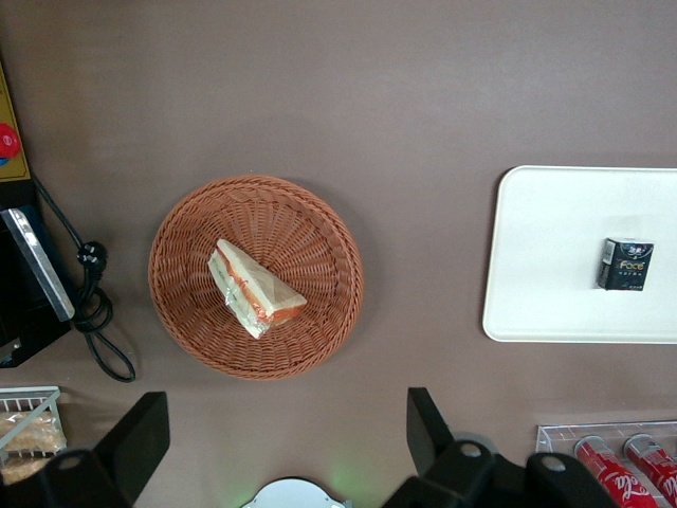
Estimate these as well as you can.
tray visible	yes
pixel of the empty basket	empty basket not visible
